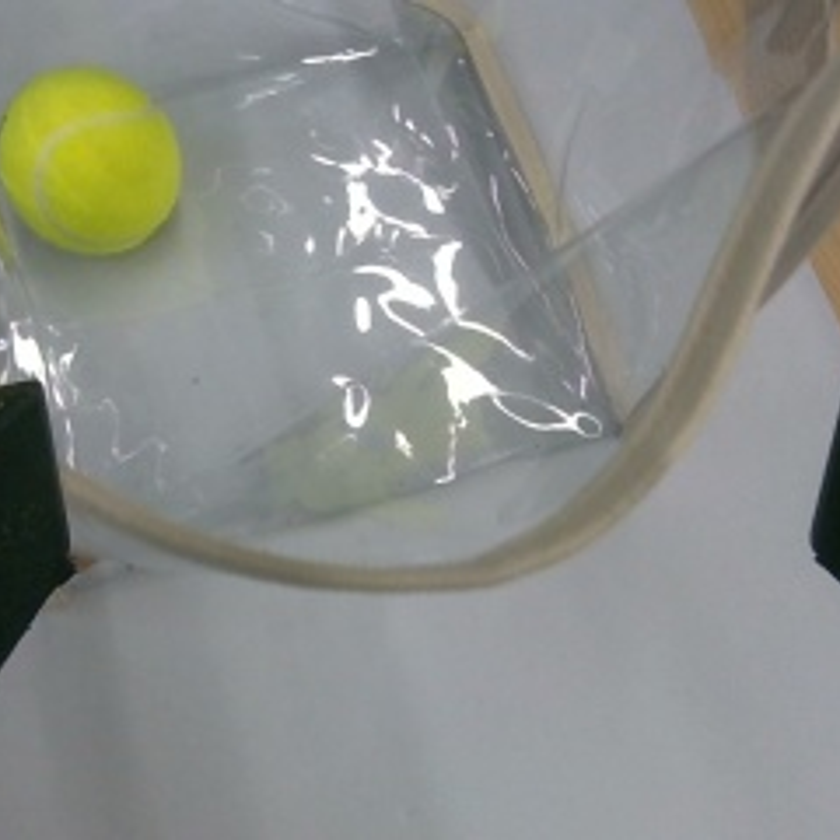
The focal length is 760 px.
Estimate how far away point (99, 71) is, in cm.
28.4
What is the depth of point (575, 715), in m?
0.298
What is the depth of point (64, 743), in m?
0.285
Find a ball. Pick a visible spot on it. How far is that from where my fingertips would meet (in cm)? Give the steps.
Where the fingertips would meet: at (443, 463), depth ≈ 11.2 cm
Ball: at (89, 159), depth ≈ 27.2 cm
Forward = object depth - fingertip depth = 27.2 - 11.2 = 16.0 cm
Right of the fingertips ≈ -11.5 cm
Down from the fingertips ≈ -10.0 cm
Total distance = √(forward² + right² + down²) = √(16.0² + (-11.5)² + (-10.0)²) = 22.1 cm
